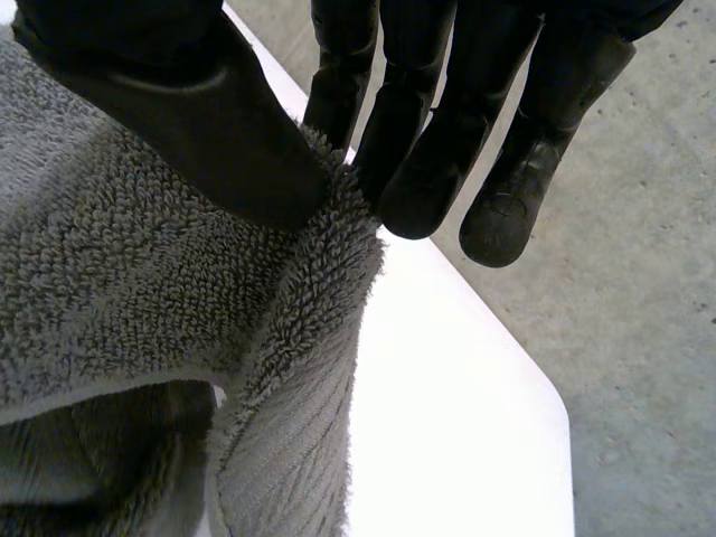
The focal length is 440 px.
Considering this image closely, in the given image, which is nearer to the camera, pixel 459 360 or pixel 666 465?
pixel 459 360

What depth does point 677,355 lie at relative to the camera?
1.847 ft

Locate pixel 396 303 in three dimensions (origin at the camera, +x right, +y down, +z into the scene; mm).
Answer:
(43, 39, 446)

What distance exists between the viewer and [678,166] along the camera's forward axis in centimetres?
50.3

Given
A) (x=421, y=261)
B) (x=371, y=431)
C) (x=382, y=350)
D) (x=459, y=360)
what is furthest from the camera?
(x=421, y=261)

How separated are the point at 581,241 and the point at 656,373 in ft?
0.672

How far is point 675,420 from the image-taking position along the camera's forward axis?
0.587 m

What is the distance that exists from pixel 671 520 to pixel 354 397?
61.3cm

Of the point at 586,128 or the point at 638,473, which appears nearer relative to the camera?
the point at 586,128

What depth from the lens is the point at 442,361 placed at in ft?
1.430

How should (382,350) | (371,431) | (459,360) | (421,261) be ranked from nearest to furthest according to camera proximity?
1. (371,431)
2. (382,350)
3. (459,360)
4. (421,261)

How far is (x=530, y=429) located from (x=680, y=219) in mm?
305

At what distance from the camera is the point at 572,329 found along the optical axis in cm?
60.4

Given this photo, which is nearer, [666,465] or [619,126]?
[619,126]

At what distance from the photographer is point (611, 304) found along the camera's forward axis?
575 mm

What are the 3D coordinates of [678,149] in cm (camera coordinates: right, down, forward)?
(37.0, -13.2, 49.8)

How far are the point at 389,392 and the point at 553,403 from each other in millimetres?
351

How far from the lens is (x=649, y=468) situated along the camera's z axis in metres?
0.617

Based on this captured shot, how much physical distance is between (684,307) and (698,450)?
0.681 feet

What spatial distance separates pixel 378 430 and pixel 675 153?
468 mm

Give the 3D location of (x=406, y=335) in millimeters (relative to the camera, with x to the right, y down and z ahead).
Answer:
(50, 67, 421)

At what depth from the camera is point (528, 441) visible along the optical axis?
469 millimetres

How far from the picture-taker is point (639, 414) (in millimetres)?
602
